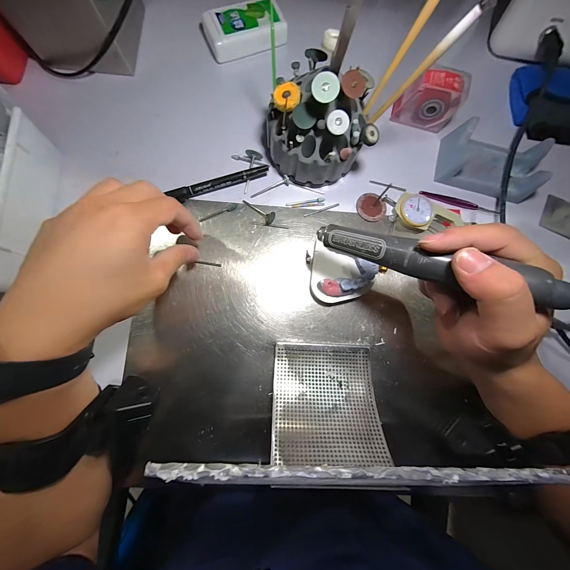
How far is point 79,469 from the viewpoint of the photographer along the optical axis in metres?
0.19

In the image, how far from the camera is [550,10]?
10.83 inches

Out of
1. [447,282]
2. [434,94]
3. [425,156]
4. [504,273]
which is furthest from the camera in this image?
[425,156]

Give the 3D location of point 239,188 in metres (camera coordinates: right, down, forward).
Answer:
(-0.052, -0.109, 0.277)

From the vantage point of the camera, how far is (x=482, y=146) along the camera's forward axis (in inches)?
11.49

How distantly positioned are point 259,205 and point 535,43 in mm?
390

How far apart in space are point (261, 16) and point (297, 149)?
194 millimetres

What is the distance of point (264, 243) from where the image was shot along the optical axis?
27.0 cm

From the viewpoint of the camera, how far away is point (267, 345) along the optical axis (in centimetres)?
25.3

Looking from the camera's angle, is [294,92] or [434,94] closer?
[294,92]

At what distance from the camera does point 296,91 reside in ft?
0.70

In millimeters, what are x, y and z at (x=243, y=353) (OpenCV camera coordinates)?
(-43, 70, 251)

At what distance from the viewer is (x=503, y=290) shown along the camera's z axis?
132 mm

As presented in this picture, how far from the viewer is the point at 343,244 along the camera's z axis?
0.638ft

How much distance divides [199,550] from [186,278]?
21.9 centimetres

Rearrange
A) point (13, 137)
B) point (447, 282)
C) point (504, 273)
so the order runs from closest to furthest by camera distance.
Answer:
point (504, 273) < point (447, 282) < point (13, 137)

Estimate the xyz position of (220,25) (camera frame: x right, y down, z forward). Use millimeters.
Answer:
(-73, -295, 278)

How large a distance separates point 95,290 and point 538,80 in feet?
1.67

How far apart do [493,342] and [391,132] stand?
0.27m

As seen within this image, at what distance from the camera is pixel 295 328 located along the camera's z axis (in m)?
0.26

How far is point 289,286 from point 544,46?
41.4 cm

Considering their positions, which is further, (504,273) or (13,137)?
(13,137)

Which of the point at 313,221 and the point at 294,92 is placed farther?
the point at 313,221
